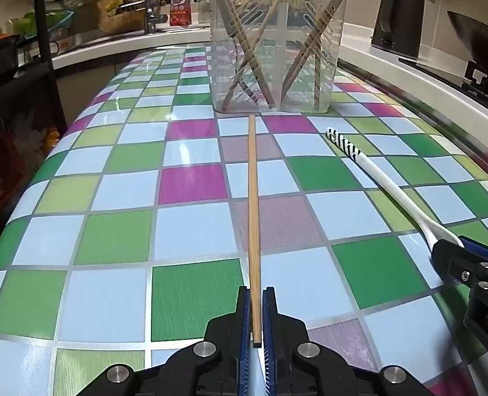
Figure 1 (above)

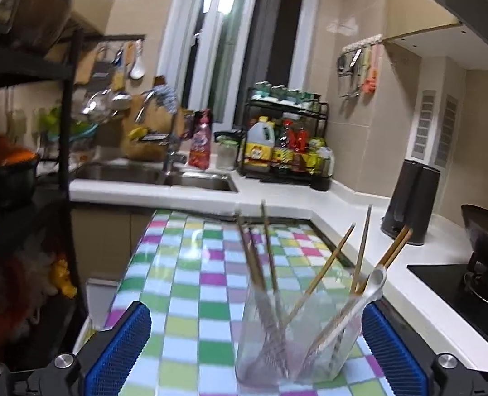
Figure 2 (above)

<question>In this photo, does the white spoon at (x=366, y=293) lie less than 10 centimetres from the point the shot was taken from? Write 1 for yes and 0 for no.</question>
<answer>0</answer>
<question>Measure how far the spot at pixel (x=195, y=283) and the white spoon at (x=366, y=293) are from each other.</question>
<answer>32.6 centimetres</answer>
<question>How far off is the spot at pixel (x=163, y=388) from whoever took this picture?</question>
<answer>26.3 centimetres</answer>
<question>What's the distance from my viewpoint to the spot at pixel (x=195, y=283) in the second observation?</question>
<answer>50.1 centimetres</answer>
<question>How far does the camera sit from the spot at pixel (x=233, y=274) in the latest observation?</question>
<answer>55.0 centimetres</answer>
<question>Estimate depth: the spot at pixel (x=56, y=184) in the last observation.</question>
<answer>77.5 centimetres</answer>
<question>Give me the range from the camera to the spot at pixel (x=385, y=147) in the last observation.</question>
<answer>101.2 centimetres</answer>
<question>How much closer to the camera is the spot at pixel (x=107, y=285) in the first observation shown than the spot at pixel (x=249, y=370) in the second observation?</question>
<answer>16.0 centimetres</answer>
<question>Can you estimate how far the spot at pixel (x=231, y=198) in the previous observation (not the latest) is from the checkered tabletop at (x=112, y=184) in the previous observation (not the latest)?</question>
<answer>9.4 centimetres</answer>
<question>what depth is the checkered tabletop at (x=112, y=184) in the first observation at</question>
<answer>19.8 centimetres</answer>
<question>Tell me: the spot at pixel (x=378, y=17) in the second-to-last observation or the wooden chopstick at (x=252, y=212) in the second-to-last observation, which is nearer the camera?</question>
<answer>The wooden chopstick at (x=252, y=212) in the second-to-last observation</answer>
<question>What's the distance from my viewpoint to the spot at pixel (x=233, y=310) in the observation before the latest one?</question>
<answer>12.3 centimetres</answer>
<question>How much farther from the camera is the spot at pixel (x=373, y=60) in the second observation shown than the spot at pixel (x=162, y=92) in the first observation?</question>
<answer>57.3 centimetres</answer>
